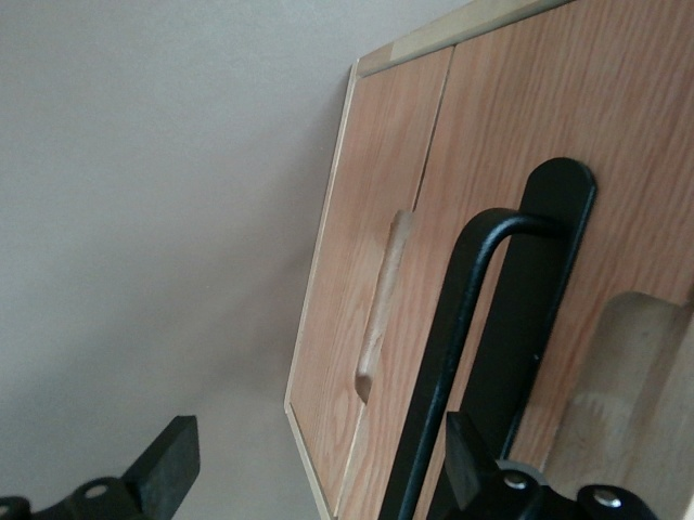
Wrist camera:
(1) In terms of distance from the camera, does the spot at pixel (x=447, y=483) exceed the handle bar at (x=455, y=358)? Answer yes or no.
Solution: yes
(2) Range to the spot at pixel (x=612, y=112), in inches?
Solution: 4.7 inches
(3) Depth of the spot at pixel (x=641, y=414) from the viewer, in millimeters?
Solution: 107 millimeters
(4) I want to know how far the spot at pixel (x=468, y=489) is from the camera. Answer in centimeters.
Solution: 11.5 centimeters
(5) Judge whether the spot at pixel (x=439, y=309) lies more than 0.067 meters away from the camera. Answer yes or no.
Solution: yes
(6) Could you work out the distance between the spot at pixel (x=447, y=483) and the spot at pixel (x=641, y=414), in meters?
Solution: 0.074 meters
